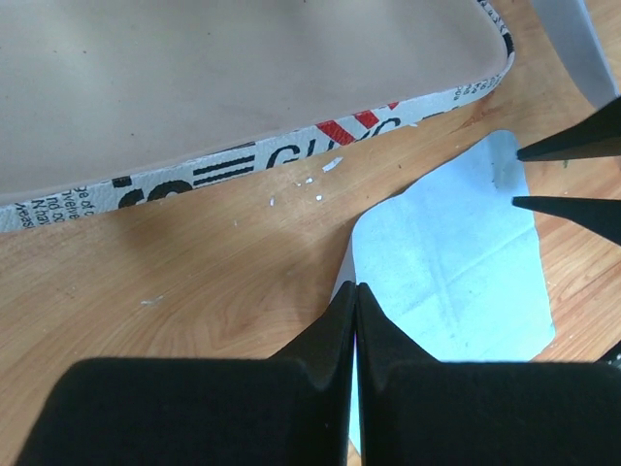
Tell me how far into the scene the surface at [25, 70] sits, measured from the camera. around 0.112m
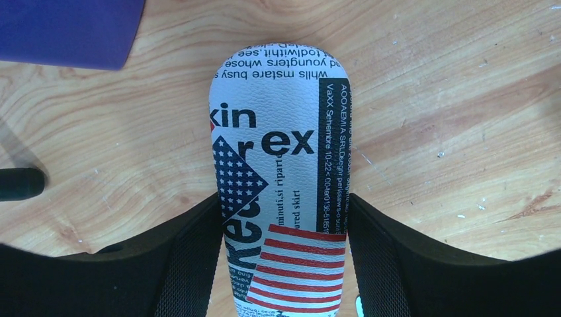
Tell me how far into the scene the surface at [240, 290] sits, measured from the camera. around 0.144m
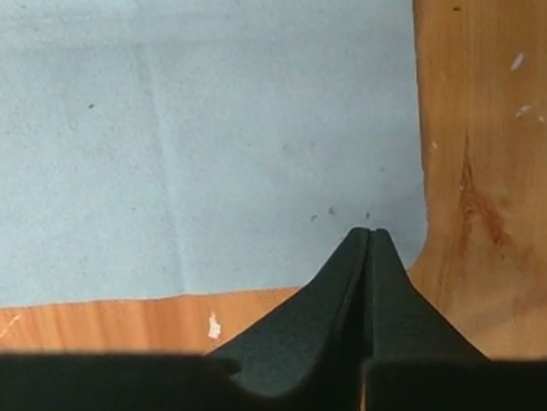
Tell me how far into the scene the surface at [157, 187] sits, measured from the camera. around 0.155m
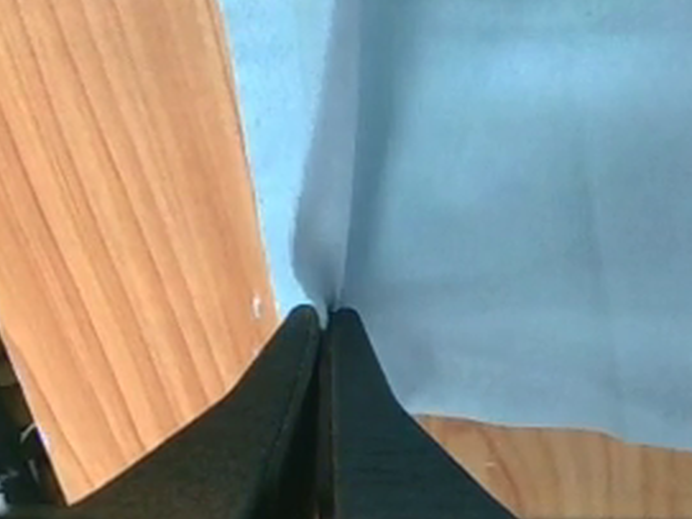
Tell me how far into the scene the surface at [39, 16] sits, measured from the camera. around 0.148m
